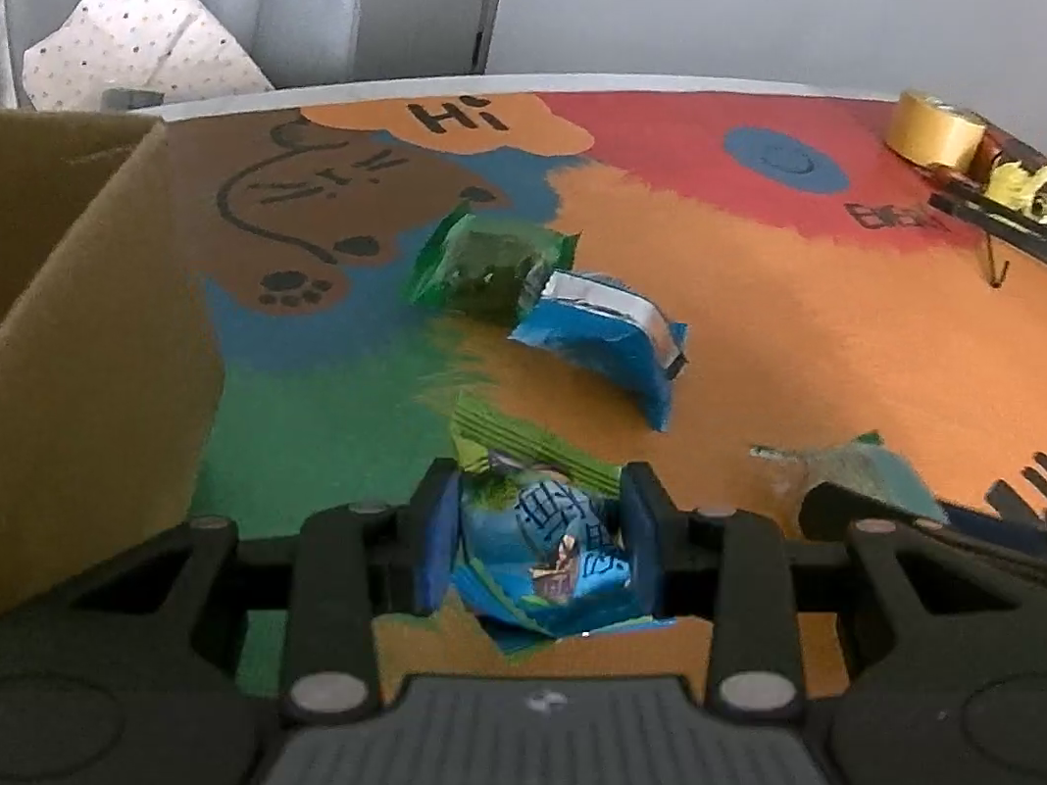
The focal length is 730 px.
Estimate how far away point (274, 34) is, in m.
0.86
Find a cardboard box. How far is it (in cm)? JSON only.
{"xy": [14, 235], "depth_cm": 14.7}
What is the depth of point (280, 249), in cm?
28.5
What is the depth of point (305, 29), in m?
0.86
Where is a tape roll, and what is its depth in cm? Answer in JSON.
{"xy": [929, 133], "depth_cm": 52.4}
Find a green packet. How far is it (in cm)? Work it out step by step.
Position in the image: (477, 266)
Edges: (477, 318), (505, 217)
Size in pixels = sqrt((505 - 477)^2 + (318 - 217)^2) = 105 px
Physical size: about 3.9 cm
Depth = focal length * physical size / size in pixels = 730 * 3.9 / 105 = 27.1 cm
